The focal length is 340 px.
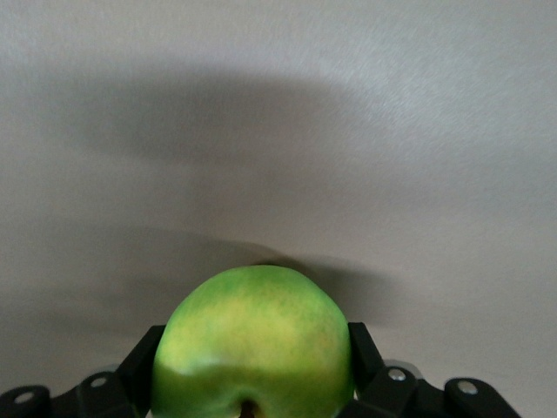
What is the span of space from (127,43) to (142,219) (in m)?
0.074

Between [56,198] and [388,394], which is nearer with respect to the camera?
[388,394]

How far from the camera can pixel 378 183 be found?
145mm

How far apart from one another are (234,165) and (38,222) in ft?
0.327

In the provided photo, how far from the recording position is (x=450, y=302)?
0.161 metres

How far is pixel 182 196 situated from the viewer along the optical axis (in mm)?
152

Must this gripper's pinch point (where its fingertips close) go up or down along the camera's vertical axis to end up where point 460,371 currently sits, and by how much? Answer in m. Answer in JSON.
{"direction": "down", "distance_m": 0.023}

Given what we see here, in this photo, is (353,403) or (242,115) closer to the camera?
(353,403)

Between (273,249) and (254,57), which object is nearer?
(254,57)

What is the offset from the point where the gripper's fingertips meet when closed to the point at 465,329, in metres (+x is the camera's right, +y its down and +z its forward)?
(0.102, -0.001, 0.001)

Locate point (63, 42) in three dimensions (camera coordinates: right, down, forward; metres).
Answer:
(-0.088, -0.068, 0.135)

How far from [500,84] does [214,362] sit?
0.487 ft

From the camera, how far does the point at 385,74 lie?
0.132 m

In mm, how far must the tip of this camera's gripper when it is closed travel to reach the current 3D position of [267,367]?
55

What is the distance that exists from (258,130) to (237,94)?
1.7 cm

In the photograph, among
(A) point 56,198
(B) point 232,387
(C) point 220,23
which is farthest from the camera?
(A) point 56,198

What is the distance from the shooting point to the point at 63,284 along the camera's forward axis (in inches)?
6.64

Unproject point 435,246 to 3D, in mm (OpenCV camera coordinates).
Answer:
(70, 17, 153)

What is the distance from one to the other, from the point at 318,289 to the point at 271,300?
0.026 m

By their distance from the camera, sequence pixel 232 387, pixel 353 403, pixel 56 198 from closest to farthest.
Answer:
pixel 353 403 < pixel 232 387 < pixel 56 198

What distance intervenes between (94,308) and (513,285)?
8.11 inches

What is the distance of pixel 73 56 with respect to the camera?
13.6 cm

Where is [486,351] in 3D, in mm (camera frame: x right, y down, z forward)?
(104, 71, 168)

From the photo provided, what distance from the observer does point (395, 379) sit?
10.4cm

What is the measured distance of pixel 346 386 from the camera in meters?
0.121

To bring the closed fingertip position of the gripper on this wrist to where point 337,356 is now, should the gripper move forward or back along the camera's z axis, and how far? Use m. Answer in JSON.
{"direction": "back", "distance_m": 0.043}

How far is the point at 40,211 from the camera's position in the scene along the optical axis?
0.516 feet
